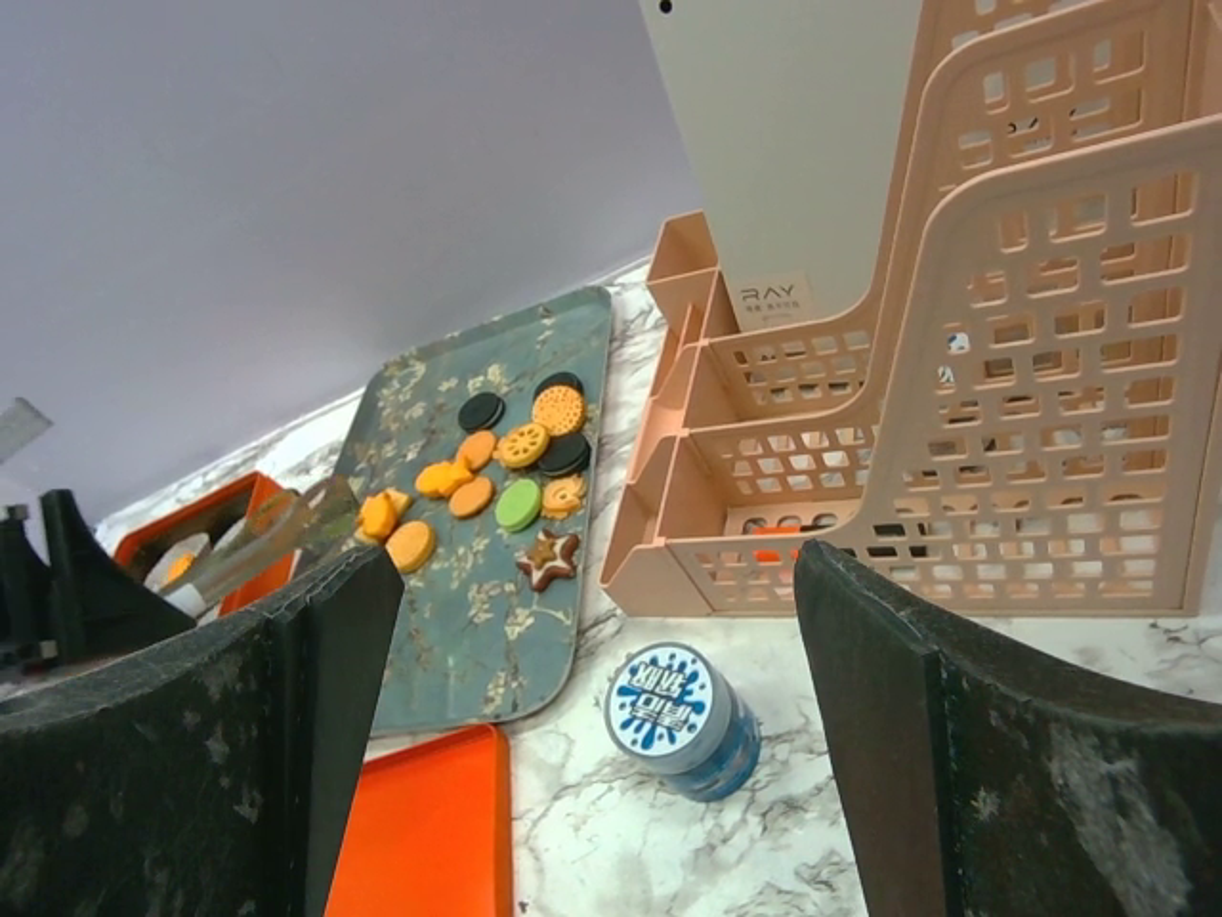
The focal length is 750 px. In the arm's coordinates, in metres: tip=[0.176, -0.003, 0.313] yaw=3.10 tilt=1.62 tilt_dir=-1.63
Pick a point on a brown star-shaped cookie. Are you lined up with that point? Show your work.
Brown star-shaped cookie: pixel (548, 558)
Going straight down, the gripper lands at: (889, 900)
Gap right in the image ~ -0.185 m
Gap up in the image ~ 0.240 m
Image right, in the arm's axes = (cos(yaw), sin(yaw)) = (cos(3.10), sin(3.10)) = (-0.999, 0.042)
Image up, in the arm's axes = (-sin(yaw), cos(yaw)) = (-0.042, -0.999)
Move = gap right * image right + gap up * image up = -0.185 * (-0.999, 0.042) + 0.240 * (-0.042, -0.999) = (0.175, -0.248) m
Goal = tip + move = (0.176, -0.003) + (0.175, -0.248) = (0.351, -0.251) m
Length of the move = sqrt(0.175**2 + (-0.248)**2) = 0.304 m
Lined up (within 0.02 m)? 0.304 >= 0.02, so no
